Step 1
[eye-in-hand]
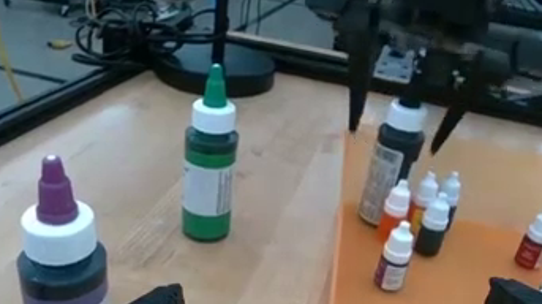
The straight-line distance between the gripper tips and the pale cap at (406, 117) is 27 cm.
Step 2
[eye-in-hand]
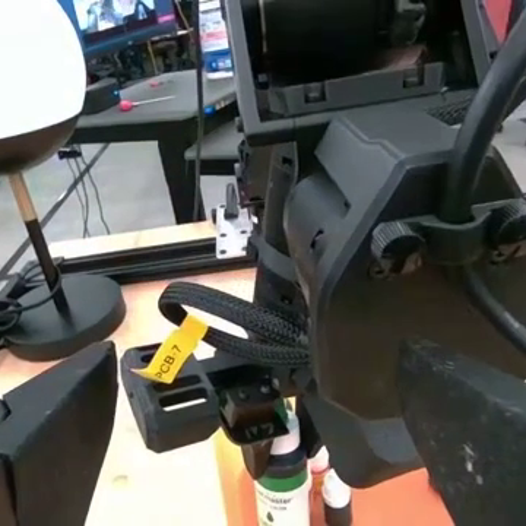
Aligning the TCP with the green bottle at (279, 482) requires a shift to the right.
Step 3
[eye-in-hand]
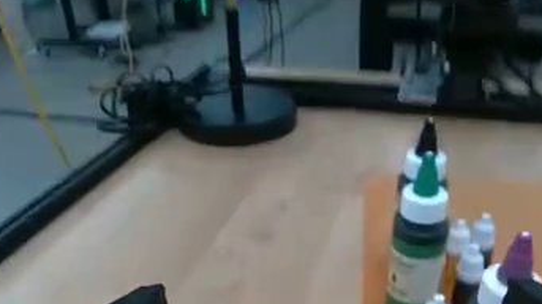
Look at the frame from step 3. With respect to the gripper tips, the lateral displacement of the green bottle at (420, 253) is 7 cm to the right.
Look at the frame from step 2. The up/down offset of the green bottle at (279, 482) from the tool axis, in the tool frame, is 15 cm down.
